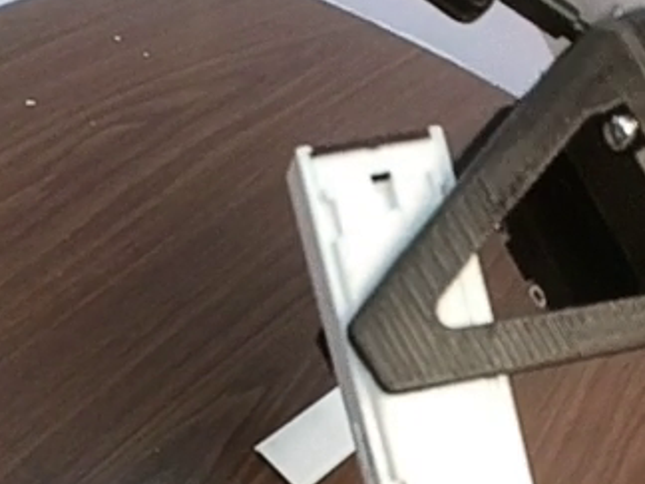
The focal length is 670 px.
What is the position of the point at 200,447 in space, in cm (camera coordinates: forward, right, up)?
(27.3, -5.3, -8.6)

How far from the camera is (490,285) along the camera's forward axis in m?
0.384

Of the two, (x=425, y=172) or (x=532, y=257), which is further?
(x=532, y=257)

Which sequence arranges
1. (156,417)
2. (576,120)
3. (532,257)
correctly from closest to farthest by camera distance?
(576,120), (532,257), (156,417)

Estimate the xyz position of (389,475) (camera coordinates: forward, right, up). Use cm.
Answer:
(11.3, 1.2, -4.1)

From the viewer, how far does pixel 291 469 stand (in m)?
0.273

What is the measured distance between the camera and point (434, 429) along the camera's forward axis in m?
0.114

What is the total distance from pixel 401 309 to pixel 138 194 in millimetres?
299

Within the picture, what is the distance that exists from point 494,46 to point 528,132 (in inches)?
20.69

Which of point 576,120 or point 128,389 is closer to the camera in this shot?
point 576,120

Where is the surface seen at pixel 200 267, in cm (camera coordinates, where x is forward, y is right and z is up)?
(35.0, -6.4, -1.3)

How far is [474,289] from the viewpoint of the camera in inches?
4.78

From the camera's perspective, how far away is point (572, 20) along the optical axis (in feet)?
0.489

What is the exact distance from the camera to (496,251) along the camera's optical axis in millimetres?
406

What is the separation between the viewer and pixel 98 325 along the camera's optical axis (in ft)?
1.017

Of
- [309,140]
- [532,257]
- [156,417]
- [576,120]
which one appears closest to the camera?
[576,120]

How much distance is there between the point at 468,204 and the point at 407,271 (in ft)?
0.053

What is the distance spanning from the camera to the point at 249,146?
1.434 ft

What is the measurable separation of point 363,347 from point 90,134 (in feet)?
1.162

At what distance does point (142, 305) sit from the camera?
0.324 metres

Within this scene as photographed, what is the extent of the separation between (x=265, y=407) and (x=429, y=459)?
191mm

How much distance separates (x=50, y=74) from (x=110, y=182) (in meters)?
0.142
